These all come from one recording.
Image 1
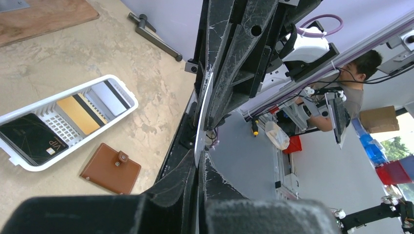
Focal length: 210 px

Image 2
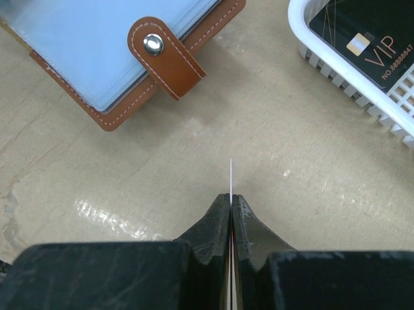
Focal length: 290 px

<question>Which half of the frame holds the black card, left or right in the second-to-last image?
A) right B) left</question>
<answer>B)</answer>
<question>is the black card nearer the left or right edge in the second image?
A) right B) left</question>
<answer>A)</answer>
